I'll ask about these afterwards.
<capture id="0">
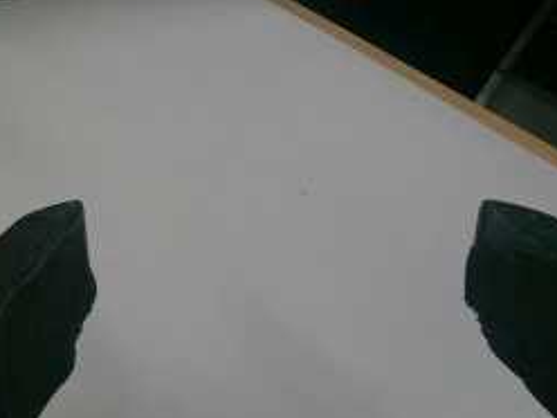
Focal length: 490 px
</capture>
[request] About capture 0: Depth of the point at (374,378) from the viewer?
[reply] 19.6 centimetres, roughly.
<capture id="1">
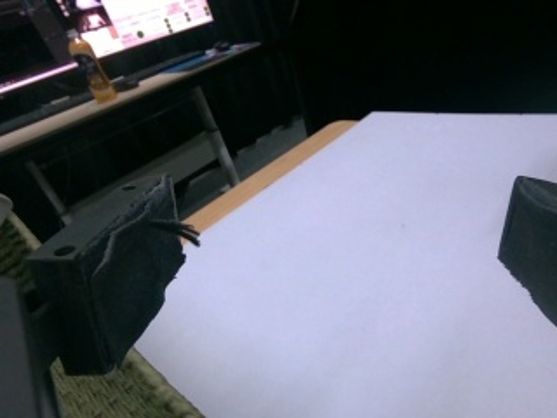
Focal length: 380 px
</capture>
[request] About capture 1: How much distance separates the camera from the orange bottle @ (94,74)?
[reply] 123.2 centimetres from the camera.
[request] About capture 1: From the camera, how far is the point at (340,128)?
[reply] Estimated at 71.7 centimetres.
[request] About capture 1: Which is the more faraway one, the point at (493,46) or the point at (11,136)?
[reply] The point at (11,136) is farther.
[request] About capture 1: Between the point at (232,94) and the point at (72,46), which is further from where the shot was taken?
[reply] That would be the point at (232,94).
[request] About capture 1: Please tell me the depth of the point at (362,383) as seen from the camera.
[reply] 25.1 centimetres or so.
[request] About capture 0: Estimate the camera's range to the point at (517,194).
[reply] Looks like 35.2 centimetres.
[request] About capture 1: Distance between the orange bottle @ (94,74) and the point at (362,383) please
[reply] About 128.3 centimetres, straight-line.
